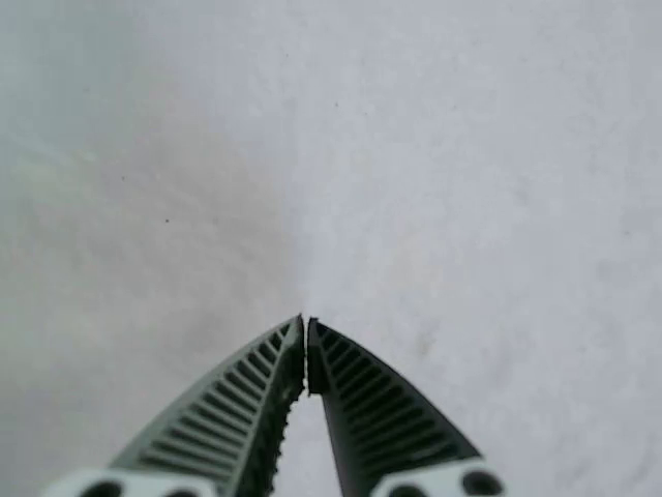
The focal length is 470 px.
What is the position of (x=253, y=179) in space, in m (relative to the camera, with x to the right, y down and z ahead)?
(-0.025, -0.024, 0.151)

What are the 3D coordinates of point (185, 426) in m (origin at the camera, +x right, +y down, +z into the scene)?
(-0.028, 0.033, 0.090)

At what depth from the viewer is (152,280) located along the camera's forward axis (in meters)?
0.148

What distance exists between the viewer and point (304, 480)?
0.484 ft

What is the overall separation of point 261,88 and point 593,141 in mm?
111

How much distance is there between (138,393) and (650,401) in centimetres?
16.5

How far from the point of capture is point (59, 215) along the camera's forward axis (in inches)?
5.83

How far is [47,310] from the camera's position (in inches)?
5.78

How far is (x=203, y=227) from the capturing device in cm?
14.9

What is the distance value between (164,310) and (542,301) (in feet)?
0.398

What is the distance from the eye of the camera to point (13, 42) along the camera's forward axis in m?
0.149

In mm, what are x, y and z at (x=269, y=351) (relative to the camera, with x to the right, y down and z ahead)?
(-15, 24, 113)

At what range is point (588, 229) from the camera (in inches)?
6.06

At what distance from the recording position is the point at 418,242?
0.498ft

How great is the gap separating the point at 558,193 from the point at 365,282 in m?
0.070

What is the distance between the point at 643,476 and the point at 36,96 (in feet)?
0.758

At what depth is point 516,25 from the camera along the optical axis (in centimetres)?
15.6

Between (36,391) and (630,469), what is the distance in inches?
7.52
